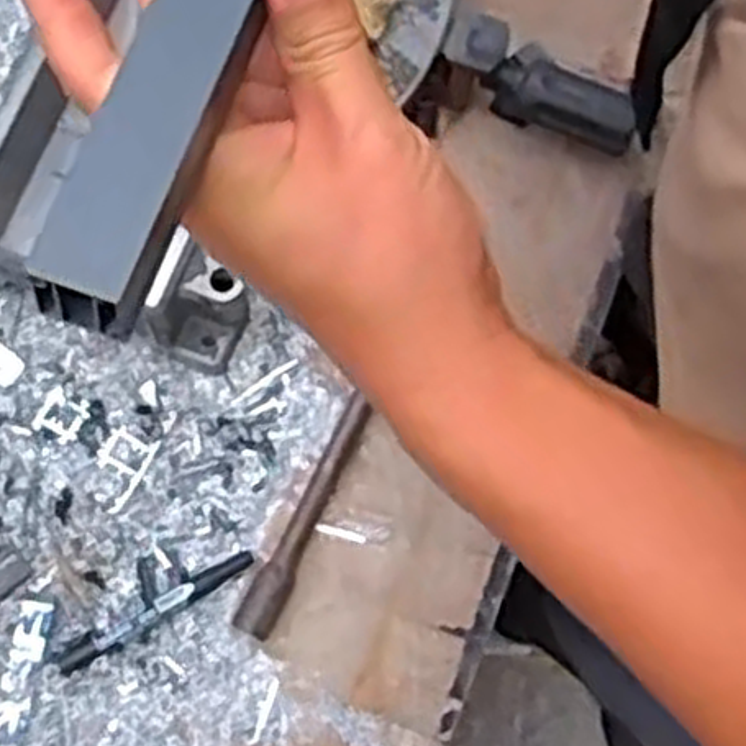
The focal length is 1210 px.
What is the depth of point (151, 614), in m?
0.731
